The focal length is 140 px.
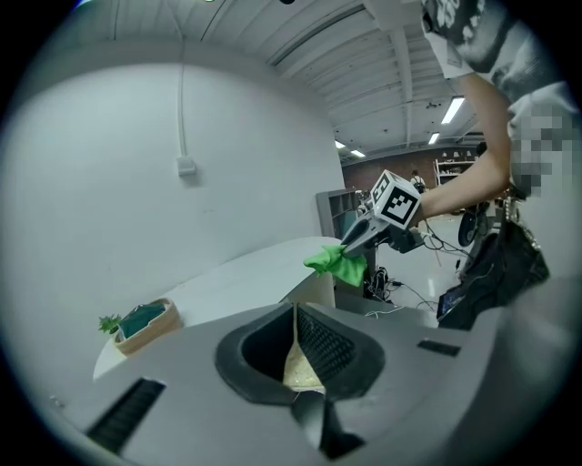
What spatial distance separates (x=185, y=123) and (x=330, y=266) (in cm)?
102.2

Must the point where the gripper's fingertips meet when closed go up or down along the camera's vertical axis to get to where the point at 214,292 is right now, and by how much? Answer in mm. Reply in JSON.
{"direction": "down", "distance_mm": 179}

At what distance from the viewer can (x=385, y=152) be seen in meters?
4.41

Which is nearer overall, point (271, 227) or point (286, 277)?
point (286, 277)

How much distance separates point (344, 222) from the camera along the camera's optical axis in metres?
1.71

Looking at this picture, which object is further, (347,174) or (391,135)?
(347,174)

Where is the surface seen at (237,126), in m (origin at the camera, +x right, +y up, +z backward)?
(-0.375, 0.742, -0.773)

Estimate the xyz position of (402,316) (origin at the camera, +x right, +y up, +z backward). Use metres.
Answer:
(0.913, -0.684, -0.849)

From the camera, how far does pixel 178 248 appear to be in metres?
0.58

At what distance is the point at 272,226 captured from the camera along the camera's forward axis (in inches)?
40.34

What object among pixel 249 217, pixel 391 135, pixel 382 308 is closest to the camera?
pixel 249 217

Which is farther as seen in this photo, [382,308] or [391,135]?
[391,135]

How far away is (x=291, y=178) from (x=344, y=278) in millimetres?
1055

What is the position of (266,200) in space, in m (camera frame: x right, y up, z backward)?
(-0.184, 0.243, -0.981)

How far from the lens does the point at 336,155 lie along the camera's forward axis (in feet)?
6.03

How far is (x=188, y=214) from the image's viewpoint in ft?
2.03

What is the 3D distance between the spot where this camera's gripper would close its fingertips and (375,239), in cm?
21.6

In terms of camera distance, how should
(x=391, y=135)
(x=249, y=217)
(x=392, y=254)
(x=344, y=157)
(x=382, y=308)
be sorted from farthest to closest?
(x=344, y=157) → (x=391, y=135) → (x=392, y=254) → (x=382, y=308) → (x=249, y=217)

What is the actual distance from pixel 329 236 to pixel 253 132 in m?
1.21

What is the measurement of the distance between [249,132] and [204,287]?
1.03 metres

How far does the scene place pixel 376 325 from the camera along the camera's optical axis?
6.2 cm

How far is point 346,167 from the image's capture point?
5.46 metres

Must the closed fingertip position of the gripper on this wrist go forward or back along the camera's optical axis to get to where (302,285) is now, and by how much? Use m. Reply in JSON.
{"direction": "forward", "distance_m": 0.348}

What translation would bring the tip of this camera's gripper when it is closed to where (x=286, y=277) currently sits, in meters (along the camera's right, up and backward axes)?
(-0.027, -0.110, -0.390)

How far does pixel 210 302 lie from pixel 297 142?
56.93 inches

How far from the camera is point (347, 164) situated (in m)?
5.39

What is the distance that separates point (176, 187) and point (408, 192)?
89.1 cm
